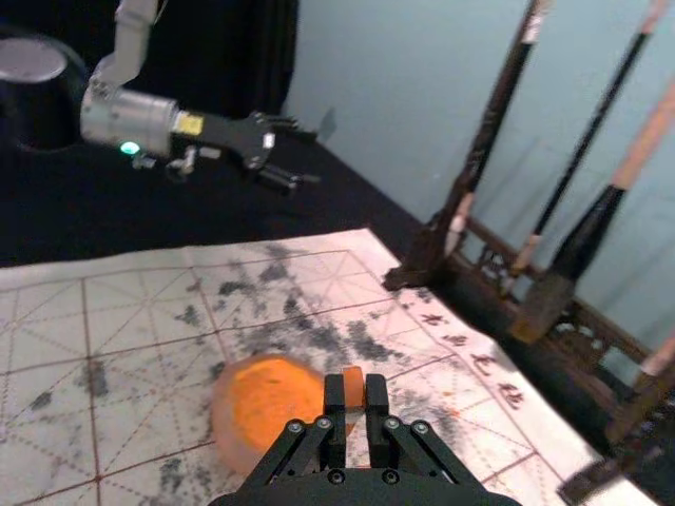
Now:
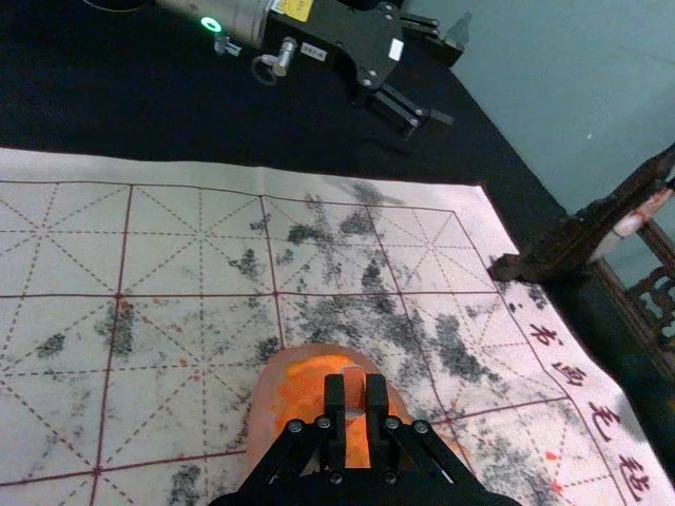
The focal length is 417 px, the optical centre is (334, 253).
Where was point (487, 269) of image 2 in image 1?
[381, 284]
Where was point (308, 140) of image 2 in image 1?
[222, 221]
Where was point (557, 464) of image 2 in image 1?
[452, 398]
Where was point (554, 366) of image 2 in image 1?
[443, 338]
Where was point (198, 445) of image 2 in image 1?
[176, 444]
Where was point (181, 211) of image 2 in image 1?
[128, 289]
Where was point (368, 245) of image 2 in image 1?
[284, 285]
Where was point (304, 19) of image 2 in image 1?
[198, 132]
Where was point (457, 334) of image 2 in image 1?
[365, 332]
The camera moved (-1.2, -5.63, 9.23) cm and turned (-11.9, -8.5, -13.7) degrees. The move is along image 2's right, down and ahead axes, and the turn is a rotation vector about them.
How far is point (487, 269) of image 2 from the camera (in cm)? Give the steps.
Match in image 1: (381, 284)
Lens distortion: small
Corrected for the turn = (381, 284) rotated by (11.9, 8.5, 13.7) degrees = (447, 216)
Shift in y = 216 - 269 = -53 px
Pixels from centre = 216 - 253 = -37 px
Depth = (focal length × move down - pixels from centre × move ahead) / shift = (417 × (-5.63) - (-37) × 9.23) / (-53) = (-2347.71 - (-341.51)) / (-53) = -2006.2 / (-53) = 37.9 cm
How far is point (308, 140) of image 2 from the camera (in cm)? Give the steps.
Match in image 1: (222, 221)
Lens distortion: small
Corrected for the turn = (222, 221) rotated by (11.9, 8.5, 13.7) degrees = (304, 115)
Shift in y = 115 - 140 = -25 px
Pixels from centre = 115 - 253 = -138 px
Depth = (focal length × move down - pixels from centre × move ahead) / shift = (417 × (-5.63) - (-138) × 9.23) / (-25) = (-2347.71 - (-1273.74)) / (-25) = -1073.97 / (-25) = 43.0 cm
